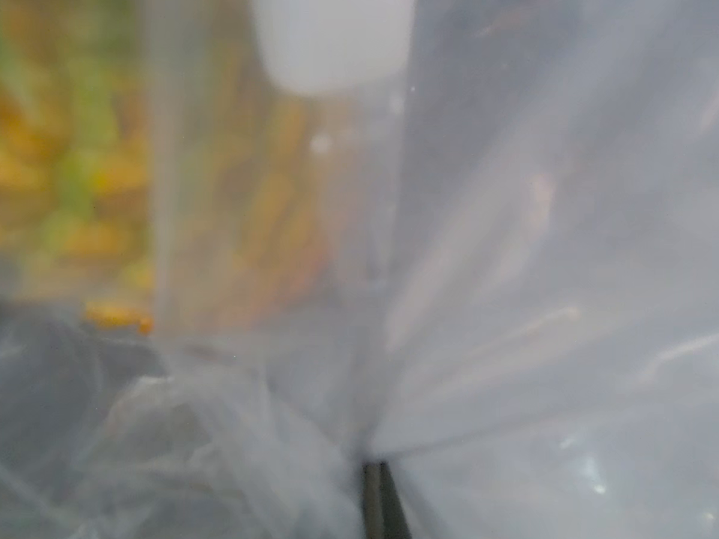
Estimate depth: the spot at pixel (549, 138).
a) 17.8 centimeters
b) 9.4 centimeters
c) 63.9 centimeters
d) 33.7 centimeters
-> a
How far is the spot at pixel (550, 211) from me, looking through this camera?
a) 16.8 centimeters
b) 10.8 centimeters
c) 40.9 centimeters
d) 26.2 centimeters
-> a
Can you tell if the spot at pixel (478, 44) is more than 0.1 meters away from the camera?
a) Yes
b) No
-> a
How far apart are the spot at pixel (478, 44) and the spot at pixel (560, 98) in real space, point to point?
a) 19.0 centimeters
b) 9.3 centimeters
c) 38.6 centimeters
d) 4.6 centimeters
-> d
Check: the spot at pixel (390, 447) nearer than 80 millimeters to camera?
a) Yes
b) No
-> b
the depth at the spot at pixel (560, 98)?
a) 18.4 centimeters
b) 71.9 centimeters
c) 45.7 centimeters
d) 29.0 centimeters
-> a
